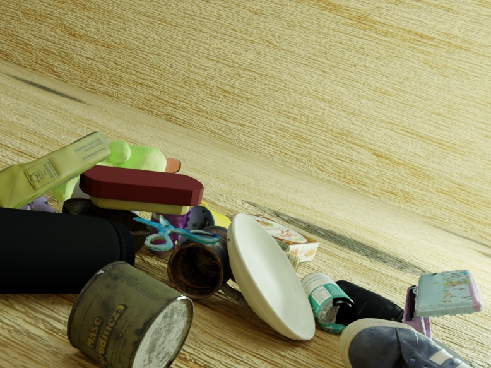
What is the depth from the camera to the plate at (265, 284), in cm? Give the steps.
Edges: (235, 214), (302, 340)
Actual size across the view: about 18.4 cm
Size in the image = sqrt((302 - 235)^2 + (340 - 214)^2) = 143 px
Focal length: about 580 px
Distance = focal length * actual size / size in the image = 580 * 18.4 / 143 = 74.6 cm
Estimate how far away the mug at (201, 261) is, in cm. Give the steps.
Edges: (177, 245), (247, 304)
Actual size across the view: about 12.1 cm
Size in the image = sqrt((247 - 177)^2 + (304 - 245)^2) = 92 px
Distance = focal length * actual size / size in the image = 580 * 12.1 / 92 = 76.3 cm
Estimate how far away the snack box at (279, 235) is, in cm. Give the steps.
Edges: (236, 214), (315, 255)
Actual size across the view: about 16.9 cm
Size in the image = sqrt((315 - 236)^2 + (255 - 214)^2) = 89 px
Distance = focal length * actual size / size in the image = 580 * 16.9 / 89 = 110.1 cm
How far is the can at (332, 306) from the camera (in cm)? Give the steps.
Edges: (302, 278), (346, 325)
Actual size across the view: about 9.1 cm
Size in the image = sqrt((346 - 302)^2 + (325 - 278)^2) = 64 px
Distance = focal length * actual size / size in the image = 580 * 9.1 / 64 = 82.5 cm
